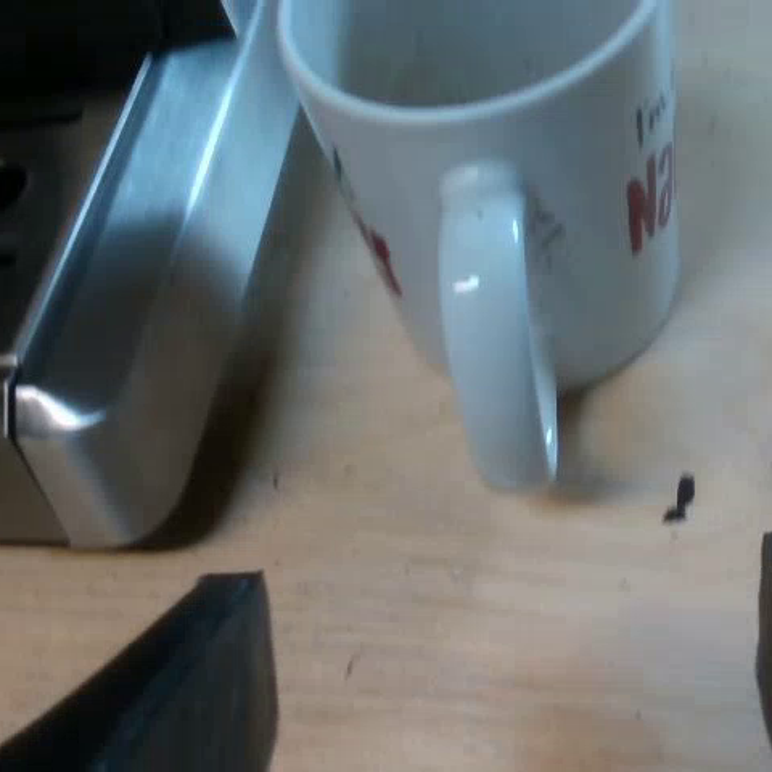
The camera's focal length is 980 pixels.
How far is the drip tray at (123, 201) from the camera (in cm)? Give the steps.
Real size ≈ 12.5 cm
Edges: (135, 78), (135, 541)
Apparent size = 541 - 78 = 463 px
Depth = focal length · real size / apparent size = 980 · 12.5 / 463 = 26.5 cm
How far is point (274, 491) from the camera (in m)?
0.259
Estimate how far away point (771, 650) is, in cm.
11.5
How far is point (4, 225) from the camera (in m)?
0.244
